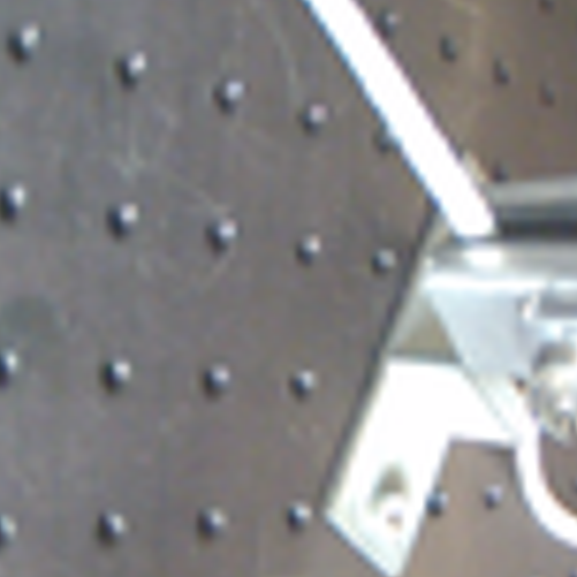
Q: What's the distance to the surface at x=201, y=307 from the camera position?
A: 17.7 cm.
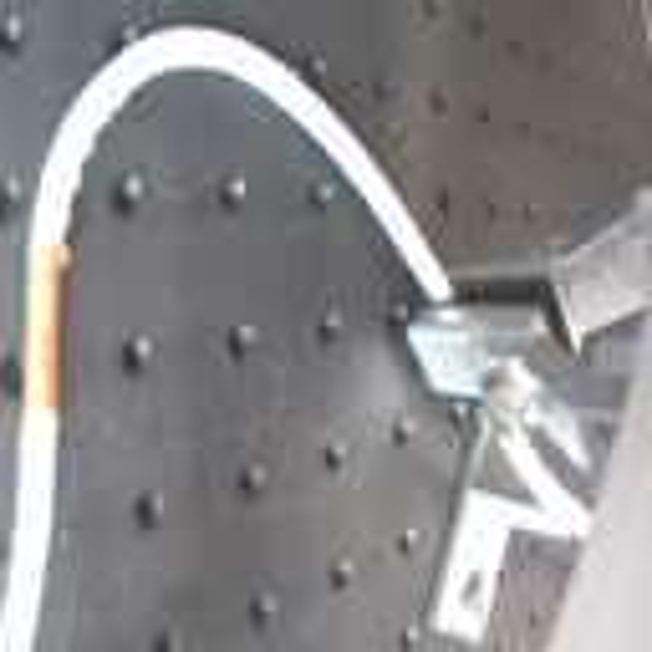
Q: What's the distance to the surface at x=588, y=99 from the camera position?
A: 22.6 cm.
